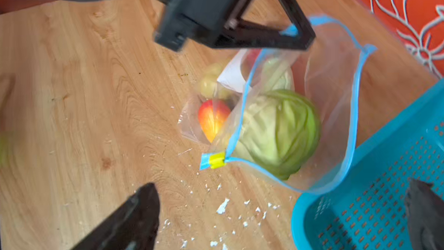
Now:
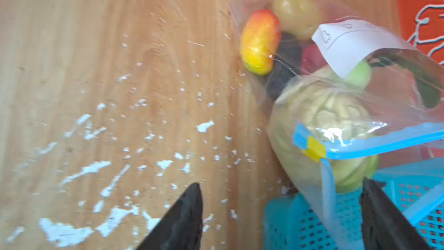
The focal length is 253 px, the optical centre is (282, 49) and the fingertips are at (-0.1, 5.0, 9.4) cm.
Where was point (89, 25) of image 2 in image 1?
[106, 196]
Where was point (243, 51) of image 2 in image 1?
[206, 134]
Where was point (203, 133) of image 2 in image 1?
[224, 212]
